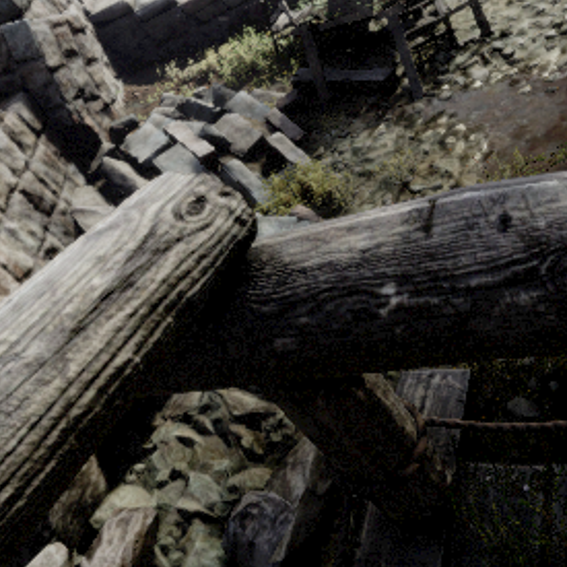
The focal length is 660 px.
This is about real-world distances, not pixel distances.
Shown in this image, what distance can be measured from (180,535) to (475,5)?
6586 mm

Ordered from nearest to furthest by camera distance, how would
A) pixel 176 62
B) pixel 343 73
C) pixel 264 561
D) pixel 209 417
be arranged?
pixel 264 561, pixel 209 417, pixel 343 73, pixel 176 62

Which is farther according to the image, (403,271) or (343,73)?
(343,73)

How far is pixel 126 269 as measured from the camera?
175 centimetres

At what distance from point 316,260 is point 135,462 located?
3.54 metres

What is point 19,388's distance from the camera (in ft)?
4.81

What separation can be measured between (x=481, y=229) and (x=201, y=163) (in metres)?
6.28

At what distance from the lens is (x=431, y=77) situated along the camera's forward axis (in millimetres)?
7798

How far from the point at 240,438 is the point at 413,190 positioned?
2.88m

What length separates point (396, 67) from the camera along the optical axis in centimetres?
844

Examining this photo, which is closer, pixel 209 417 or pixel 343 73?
pixel 209 417

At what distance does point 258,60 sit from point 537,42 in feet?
16.5

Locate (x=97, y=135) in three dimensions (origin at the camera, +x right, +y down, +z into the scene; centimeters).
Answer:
(-229, -192, 852)

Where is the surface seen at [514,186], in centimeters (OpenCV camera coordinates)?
(65, -27, 176)

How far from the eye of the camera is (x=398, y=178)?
22.0 ft

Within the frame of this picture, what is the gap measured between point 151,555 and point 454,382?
2.16 m

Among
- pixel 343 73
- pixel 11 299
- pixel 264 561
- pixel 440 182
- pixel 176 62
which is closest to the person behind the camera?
pixel 11 299

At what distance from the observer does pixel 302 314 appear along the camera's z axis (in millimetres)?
2057

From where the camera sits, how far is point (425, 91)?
7571 millimetres

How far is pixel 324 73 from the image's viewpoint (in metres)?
8.81

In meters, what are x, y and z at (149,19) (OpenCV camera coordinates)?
(-2.41, -4.85, 11.88)

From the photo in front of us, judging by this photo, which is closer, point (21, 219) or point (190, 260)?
point (190, 260)

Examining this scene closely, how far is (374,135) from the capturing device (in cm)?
754
